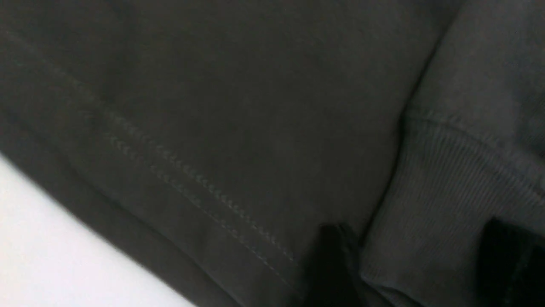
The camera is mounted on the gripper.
**Question:** The spot at (357,117) and the spot at (517,241): which one is nearer to the camera?
[A] the spot at (357,117)
[B] the spot at (517,241)
**Answer:** B

**Question:** What's the range from the camera to the spot at (164,53)?
[A] 309 millimeters
[B] 136 millimeters
[C] 90 millimeters
[D] 205 millimeters
**Answer:** B

**Question:** Find the distance between the spot at (75,102) and the spot at (33,53). (in mm) Roughly is fine.
**Answer:** 23 millimeters

**Question:** How long would a straight line from the spot at (164,53) to the spot at (511,115) be?
[A] 250 millimeters
[B] 56 millimeters
[C] 119 millimeters
**Answer:** C

**Question:** The spot at (75,102) — depth?
[A] 295 millimeters
[B] 1409 millimeters
[C] 135 millimeters
[D] 645 millimeters
**Answer:** C

**Question:** Estimate how far from the lens the spot at (33,53) is.
[A] 29 millimeters
[B] 13 millimeters
[C] 135 millimeters
[D] 62 millimeters
**Answer:** C

